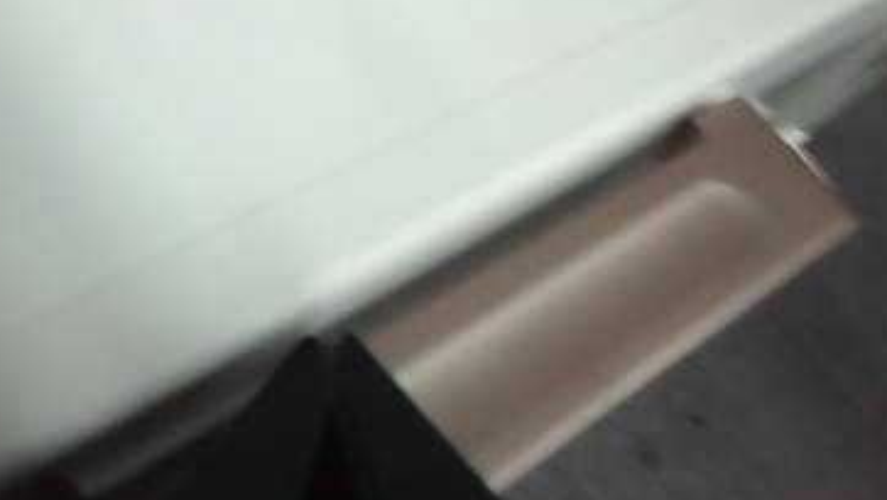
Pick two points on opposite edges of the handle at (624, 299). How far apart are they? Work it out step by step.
Physical span ~ 2.3 cm
Opposite edges: (564, 217), (671, 363)
Apparent span = sqrt((671 - 564)**2 + (363 - 217)**2) = 181 px
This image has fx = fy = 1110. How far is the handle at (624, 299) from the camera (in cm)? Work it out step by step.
Depth = focal length * physical span / apparent span = 1110 * 2.3 / 181 = 14.1 cm
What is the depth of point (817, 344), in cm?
40.2
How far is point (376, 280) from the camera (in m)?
0.131
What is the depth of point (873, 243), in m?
0.437
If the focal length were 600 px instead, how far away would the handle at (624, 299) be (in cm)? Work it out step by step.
Depth = focal length * physical span / apparent span = 600 * 2.3 / 181 = 7.6 cm
